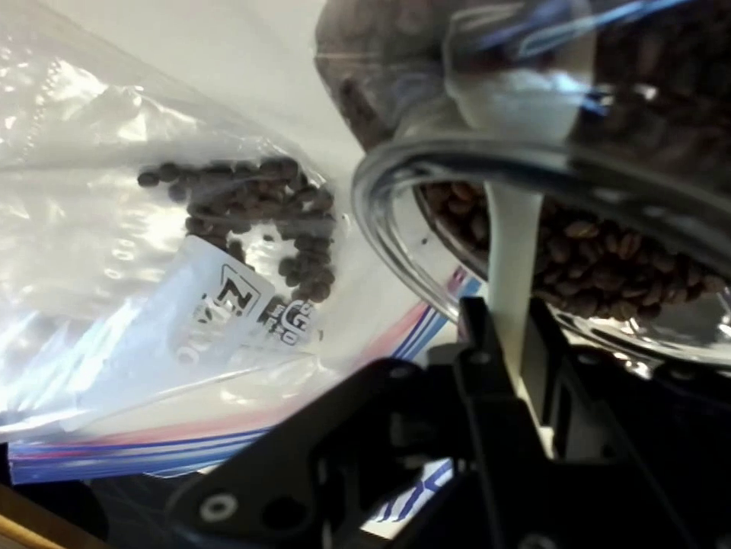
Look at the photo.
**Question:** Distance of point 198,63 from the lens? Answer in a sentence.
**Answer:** The camera is separated from point 198,63 by 24 centimetres.

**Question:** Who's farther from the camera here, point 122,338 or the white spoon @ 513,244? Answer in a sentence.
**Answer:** Of point 122,338 and the white spoon @ 513,244, the one with the larger depth is point 122,338.

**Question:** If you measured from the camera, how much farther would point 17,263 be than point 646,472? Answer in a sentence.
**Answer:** The extra depth of point 17,263 over point 646,472 is 20 centimetres.

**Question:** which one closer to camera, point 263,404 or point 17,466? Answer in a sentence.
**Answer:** Comparing how far point 263,404 and point 17,466 are from the camera, the nearer is point 263,404.

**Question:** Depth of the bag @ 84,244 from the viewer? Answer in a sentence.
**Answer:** The bag @ 84,244 sits 28 centimetres from the camera.

